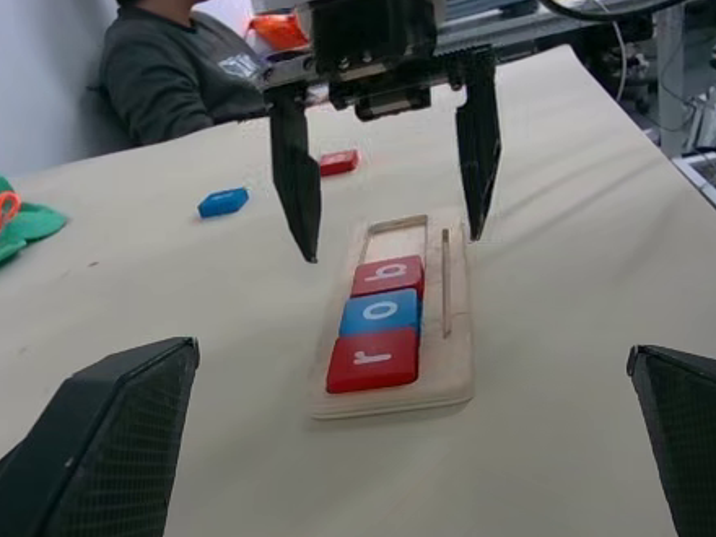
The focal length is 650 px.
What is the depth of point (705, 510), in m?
0.08
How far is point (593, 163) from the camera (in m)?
0.37
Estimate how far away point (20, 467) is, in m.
0.06
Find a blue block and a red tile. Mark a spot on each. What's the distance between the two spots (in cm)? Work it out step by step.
Blue block: at (384, 311), depth ≈ 24.7 cm
Red tile: at (366, 362), depth ≈ 22.2 cm
Difference across the image ≈ 1.9 cm
Depth difference = 24.7 − 22.2 = 2.5 cm
Total distance = √(difference across the image² + depth difference²) = √(1.9² + 2.5²) = 3.1 cm
